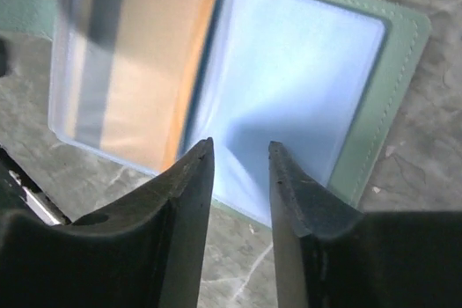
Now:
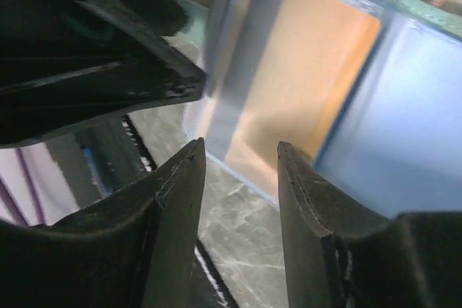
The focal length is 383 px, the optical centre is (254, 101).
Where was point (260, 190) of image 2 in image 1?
[140, 168]
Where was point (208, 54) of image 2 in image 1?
[62, 42]
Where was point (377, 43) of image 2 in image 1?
[217, 3]
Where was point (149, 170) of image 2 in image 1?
[19, 183]
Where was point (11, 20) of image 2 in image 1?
out of view
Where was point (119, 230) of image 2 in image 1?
on the gripper
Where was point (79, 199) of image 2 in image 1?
out of view
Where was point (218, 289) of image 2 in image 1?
hidden
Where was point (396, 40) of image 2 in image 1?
out of view
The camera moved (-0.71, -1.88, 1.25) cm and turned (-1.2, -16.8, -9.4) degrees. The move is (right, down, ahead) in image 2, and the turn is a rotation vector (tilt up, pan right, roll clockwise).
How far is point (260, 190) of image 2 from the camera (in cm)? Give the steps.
Match in image 1: (140, 168)
Lens distortion: small
With the camera's turn undone = (140, 168) rotated by (1.2, 16.8, 9.4) degrees = (247, 147)
Parallax in y = 147 - 190 = -43 px
Pixels from centre = 147 - 101 = 46 px
Depth = (focal length * move down - pixels from centre * move ahead) / parallax = (383 * (-1.88) - 46 * 1.25) / (-43) = (-720.04 - 57.5) / (-43) = -777.54 / (-43) = 18.1 cm
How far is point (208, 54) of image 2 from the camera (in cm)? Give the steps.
Match in image 1: (62, 42)
Lens distortion: small
With the camera's turn undone = (62, 42) rotated by (1.2, 16.8, 9.4) degrees = (198, 20)
Parallax in y = 20 - 54 = -34 px
Pixels from centre = 20 - 101 = -81 px
Depth = (focal length * move down - pixels from centre * move ahead) / parallax = (383 * (-1.88) - (-81) * 1.25) / (-34) = (-720.04 - (-101.25)) / (-34) = -618.79 / (-34) = 18.2 cm
